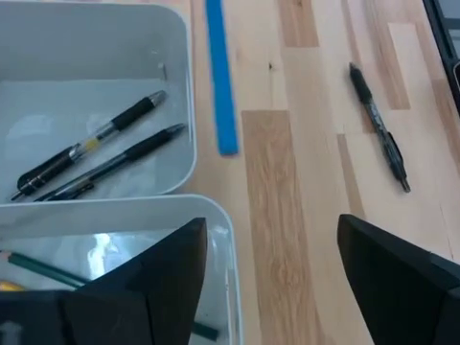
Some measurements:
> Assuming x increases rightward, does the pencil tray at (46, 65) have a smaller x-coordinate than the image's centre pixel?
Yes
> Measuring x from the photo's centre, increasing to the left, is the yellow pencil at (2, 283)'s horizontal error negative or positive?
Positive
